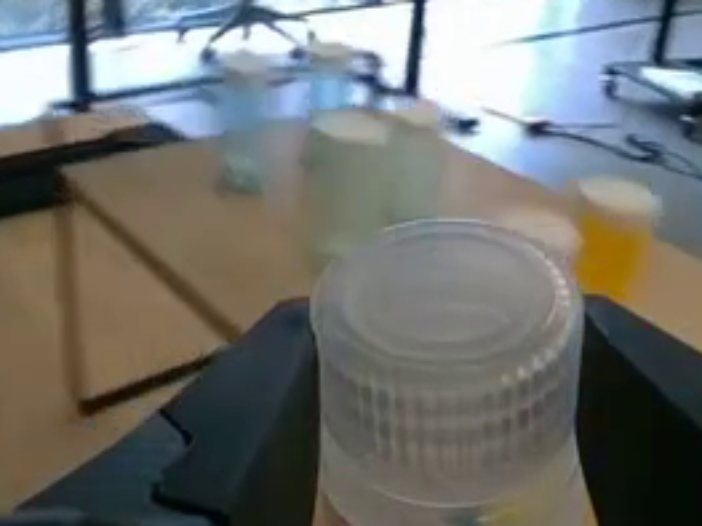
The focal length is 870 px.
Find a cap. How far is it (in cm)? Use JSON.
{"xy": [444, 308], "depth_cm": 10.0}
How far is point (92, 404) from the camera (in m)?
0.484
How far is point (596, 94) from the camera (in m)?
3.758
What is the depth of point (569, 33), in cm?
462.5
